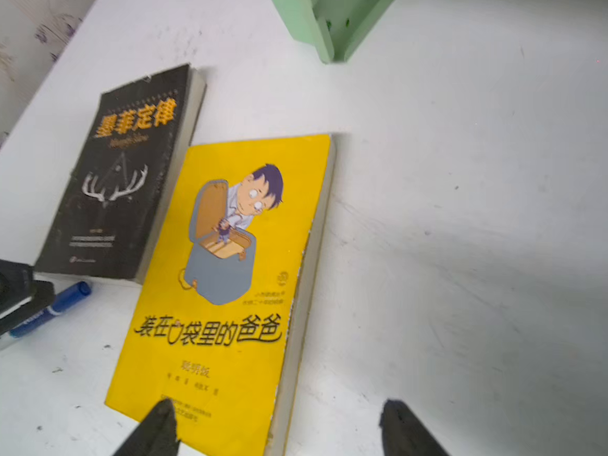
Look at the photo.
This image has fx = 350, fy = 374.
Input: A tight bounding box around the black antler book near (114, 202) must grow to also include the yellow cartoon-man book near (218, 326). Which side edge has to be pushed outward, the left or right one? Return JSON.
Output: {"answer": "right"}
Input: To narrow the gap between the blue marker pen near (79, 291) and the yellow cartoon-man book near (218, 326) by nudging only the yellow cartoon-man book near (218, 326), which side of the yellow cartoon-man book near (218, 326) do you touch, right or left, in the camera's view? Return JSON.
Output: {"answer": "right"}
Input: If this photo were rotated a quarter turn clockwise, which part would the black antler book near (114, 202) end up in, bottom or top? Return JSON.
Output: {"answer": "top"}
